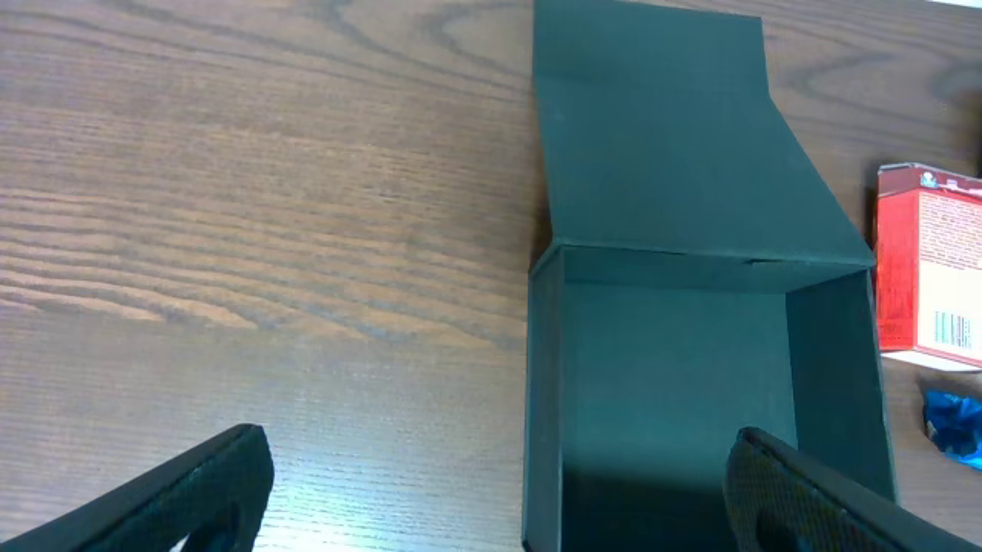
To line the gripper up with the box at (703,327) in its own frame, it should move 0.152 meters right and 0.121 meters down.
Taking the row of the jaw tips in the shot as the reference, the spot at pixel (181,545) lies below it.
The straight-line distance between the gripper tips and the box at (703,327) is 0.308 meters.
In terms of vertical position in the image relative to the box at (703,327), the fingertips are further down.
